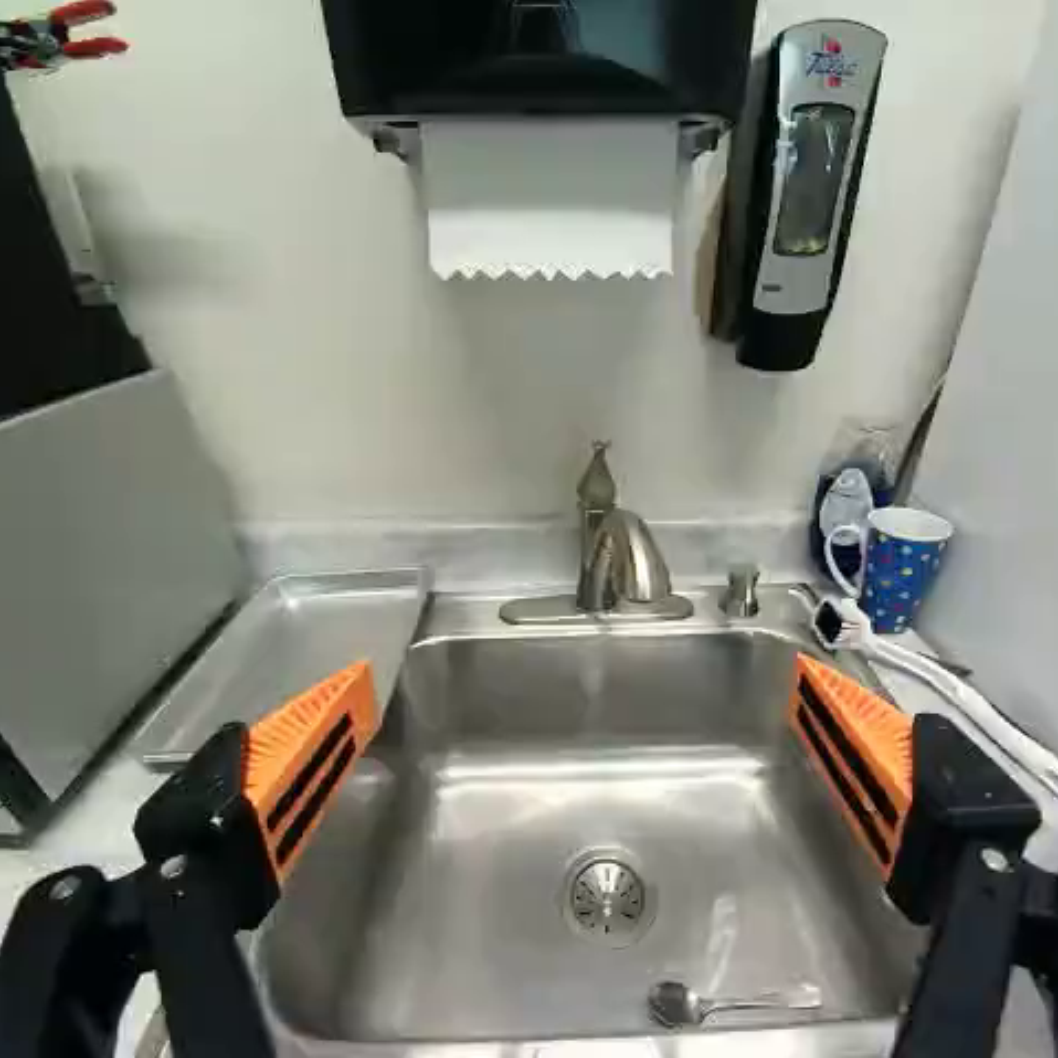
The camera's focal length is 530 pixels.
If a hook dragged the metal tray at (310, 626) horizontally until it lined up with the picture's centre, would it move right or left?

right

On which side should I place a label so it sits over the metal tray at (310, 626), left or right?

left

